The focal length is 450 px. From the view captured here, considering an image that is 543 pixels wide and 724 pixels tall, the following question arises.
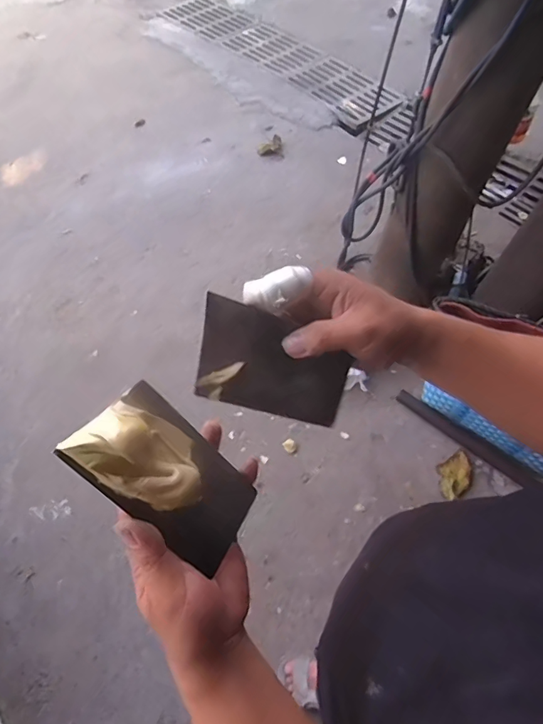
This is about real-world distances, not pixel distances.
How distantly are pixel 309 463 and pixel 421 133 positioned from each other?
0.991 meters

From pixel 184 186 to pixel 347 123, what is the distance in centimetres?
99.4

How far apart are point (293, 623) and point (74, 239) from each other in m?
1.740

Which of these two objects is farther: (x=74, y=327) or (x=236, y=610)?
(x=74, y=327)

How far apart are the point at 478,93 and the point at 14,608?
1914 millimetres

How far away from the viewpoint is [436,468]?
1.464 meters

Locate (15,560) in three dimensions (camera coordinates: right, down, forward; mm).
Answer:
(-772, 600, 1370)

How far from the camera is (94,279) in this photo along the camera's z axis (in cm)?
191.1

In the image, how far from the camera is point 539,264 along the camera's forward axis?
1.351m

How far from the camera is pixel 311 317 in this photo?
35.4 centimetres

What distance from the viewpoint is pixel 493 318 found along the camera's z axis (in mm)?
1300

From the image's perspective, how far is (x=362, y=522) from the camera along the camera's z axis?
137.7 cm

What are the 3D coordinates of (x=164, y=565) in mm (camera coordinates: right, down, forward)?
(-66, 126, 282)

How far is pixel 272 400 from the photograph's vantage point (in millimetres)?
351

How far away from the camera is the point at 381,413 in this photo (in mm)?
1537

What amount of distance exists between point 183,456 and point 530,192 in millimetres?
2595

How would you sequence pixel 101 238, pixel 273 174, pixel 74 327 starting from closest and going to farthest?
pixel 74 327, pixel 101 238, pixel 273 174

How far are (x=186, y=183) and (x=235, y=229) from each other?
371 millimetres

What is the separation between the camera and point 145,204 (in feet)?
6.746

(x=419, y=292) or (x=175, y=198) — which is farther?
(x=175, y=198)

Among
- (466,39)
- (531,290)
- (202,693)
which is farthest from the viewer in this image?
(531,290)

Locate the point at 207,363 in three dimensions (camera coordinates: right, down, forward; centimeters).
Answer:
(-4.5, 0.1, 32.4)

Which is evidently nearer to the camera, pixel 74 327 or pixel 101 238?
pixel 74 327
